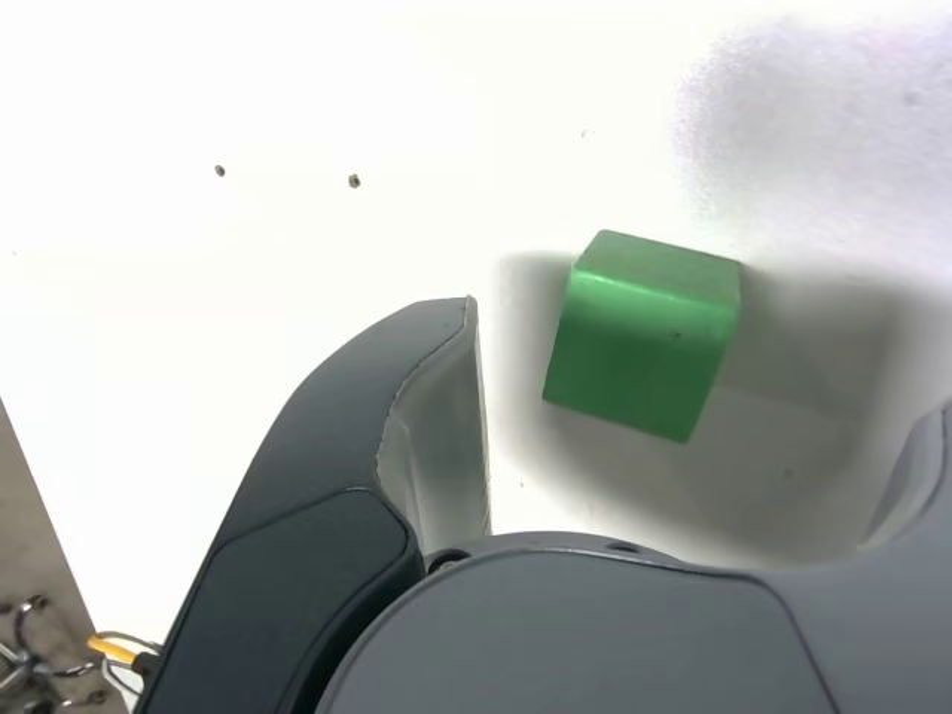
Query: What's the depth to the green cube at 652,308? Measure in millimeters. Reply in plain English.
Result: The distance from the camera to the green cube at 652,308 is 138 millimeters.
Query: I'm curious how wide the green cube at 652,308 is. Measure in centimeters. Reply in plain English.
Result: From the image, the width of the green cube at 652,308 is estimated at 4.0 centimeters.
